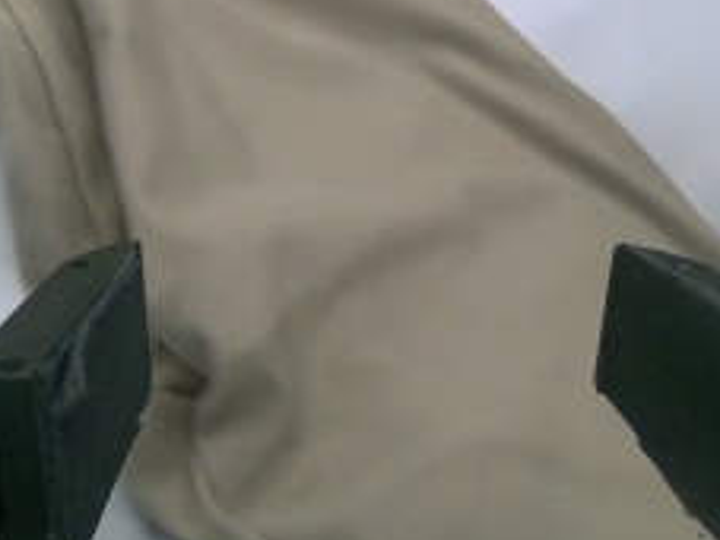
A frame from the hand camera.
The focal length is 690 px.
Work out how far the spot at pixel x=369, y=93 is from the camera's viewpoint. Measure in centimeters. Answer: 20.1 cm
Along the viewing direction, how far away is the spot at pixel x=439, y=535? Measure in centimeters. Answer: 13.0 cm
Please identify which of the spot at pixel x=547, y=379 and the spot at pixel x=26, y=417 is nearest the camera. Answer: the spot at pixel x=26, y=417
